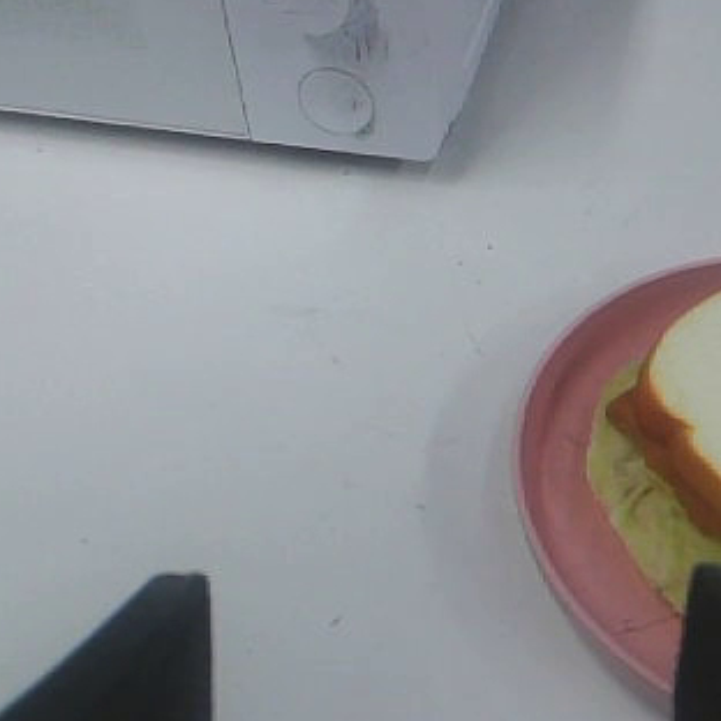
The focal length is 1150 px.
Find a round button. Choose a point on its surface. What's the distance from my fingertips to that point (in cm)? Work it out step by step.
Where the fingertips would meet: pixel (446, 656), depth ≈ 12.0 cm
Round button: pixel (338, 107), depth ≈ 52.7 cm
Forward = object depth - fingertip depth = 52.7 - 12.0 = 40.7 cm
Right of the fingertips ≈ -4.8 cm
Down from the fingertips ≈ -14.4 cm
Straight-line distance = sqrt(forward^2 + right^2 + down^2) = sqrt(40.7^2 + (-4.8)^2 + (-14.4)^2) = 43.4 cm
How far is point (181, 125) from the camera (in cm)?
56.0
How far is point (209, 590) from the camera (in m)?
0.409
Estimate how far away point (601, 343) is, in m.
0.449
